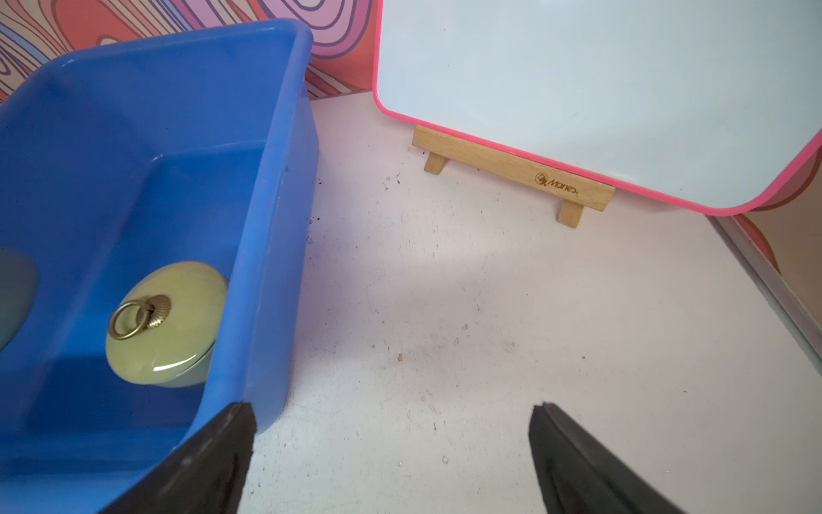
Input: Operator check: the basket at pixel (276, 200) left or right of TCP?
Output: left
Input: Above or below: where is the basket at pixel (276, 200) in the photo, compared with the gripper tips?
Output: above
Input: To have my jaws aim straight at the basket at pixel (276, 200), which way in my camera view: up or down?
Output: up
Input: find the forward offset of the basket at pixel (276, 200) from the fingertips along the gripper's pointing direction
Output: 12.7 cm
